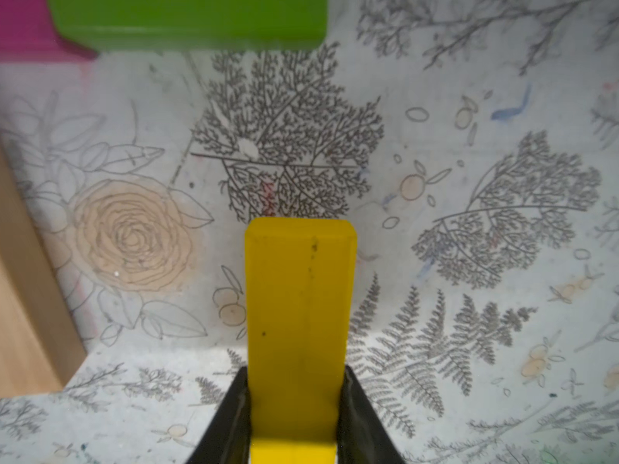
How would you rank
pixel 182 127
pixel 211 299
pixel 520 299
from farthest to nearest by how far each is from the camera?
pixel 520 299 > pixel 211 299 > pixel 182 127

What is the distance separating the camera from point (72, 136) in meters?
0.072

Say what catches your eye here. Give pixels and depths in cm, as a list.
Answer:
- green block (188, 20): 5.7 cm

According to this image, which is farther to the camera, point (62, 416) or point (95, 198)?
point (62, 416)

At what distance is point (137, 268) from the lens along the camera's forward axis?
0.292ft

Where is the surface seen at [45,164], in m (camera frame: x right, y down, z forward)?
(-0.080, -0.019, 0.073)

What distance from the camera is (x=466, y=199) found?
3.98 inches

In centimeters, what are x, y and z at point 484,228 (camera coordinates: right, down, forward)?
(6.9, -0.1, 10.7)

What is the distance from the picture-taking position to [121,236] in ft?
0.276

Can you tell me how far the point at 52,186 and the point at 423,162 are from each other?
0.121 meters

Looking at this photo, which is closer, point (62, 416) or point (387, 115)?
point (387, 115)

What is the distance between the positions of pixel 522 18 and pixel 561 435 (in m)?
0.217

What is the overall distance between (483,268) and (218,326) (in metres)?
0.112

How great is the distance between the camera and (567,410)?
0.528ft

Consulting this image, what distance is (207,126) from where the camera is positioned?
3.05 inches

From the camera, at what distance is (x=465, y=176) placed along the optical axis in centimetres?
9.8

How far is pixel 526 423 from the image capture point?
0.159m

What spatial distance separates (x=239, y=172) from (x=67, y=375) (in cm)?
9.1
